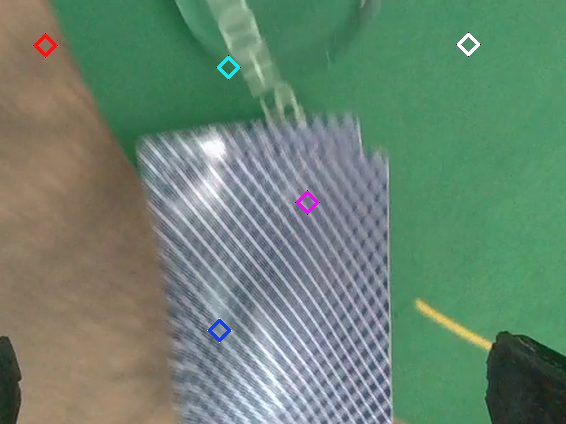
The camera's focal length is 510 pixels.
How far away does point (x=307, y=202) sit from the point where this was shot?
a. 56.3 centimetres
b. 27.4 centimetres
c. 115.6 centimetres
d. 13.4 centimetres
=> d
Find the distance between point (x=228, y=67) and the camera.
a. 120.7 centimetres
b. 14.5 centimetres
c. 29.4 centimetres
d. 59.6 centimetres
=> b
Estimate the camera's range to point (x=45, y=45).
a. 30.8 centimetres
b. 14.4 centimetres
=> b
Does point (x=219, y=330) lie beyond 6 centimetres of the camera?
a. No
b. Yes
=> b
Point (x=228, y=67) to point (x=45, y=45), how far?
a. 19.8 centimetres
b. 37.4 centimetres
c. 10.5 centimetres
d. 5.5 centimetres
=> d
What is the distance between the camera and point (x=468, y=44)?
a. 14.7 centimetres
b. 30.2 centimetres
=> a
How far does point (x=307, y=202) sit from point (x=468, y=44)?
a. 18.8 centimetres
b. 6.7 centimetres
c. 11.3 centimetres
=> b
